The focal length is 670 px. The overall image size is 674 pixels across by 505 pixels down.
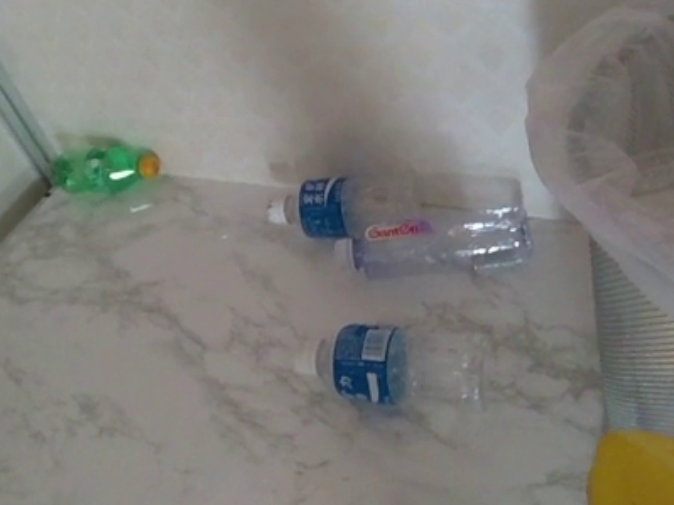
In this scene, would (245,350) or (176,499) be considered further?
(245,350)

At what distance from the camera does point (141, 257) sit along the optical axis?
78.8cm

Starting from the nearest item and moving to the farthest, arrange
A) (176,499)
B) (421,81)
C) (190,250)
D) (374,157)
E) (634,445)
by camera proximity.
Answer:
(634,445)
(176,499)
(421,81)
(374,157)
(190,250)

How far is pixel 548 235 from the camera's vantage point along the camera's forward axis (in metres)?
0.673

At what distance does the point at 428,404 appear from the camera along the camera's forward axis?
578mm

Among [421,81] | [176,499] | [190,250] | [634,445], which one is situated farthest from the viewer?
[190,250]

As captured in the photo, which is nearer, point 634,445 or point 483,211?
point 634,445

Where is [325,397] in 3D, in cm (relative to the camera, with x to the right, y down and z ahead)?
(-1.2, 12.8, 60.2)

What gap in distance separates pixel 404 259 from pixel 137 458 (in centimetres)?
30.9

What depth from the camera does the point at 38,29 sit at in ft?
2.529

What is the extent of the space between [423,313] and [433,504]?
0.179 meters

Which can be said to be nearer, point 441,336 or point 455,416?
point 455,416

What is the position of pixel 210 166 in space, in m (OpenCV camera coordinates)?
(-0.165, -0.112, 0.848)

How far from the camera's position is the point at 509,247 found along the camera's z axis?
644mm

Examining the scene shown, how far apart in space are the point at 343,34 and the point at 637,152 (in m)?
0.317

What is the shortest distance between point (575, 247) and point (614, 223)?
379mm

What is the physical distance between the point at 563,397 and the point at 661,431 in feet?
0.522

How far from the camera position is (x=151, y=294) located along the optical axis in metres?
0.740

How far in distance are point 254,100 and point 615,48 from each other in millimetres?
422

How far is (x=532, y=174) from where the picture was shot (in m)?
0.653

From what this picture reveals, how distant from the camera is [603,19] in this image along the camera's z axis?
386 millimetres

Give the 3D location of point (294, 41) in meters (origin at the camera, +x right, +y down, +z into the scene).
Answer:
(-0.041, -0.205, 0.633)

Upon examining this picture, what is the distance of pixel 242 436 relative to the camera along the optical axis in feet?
1.944
